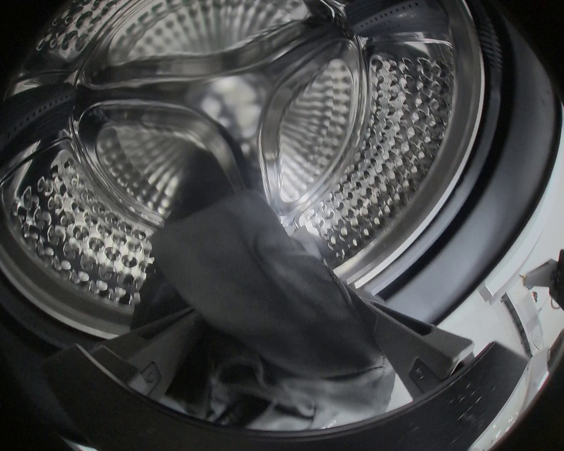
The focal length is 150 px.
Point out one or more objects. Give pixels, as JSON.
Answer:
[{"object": "drum", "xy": [382, 148]}]

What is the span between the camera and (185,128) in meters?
0.16

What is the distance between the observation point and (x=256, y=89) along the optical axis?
154 mm

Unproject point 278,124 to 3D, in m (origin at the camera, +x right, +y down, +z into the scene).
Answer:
(-0.005, -0.150, 0.202)

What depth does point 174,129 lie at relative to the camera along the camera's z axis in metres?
0.16

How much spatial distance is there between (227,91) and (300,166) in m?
0.16

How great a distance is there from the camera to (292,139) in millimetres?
228

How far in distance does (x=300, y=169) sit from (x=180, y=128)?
0.20 metres

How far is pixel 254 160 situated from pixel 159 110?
152mm

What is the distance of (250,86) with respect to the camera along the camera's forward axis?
0.15 metres

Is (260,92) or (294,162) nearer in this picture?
(260,92)

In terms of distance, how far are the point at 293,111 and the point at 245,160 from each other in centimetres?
10.5

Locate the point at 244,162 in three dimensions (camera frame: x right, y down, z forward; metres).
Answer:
(-0.056, -0.094, 0.218)

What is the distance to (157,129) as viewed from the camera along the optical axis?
5.85 inches

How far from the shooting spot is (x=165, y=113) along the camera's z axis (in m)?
0.14

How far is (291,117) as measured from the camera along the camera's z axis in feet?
0.67
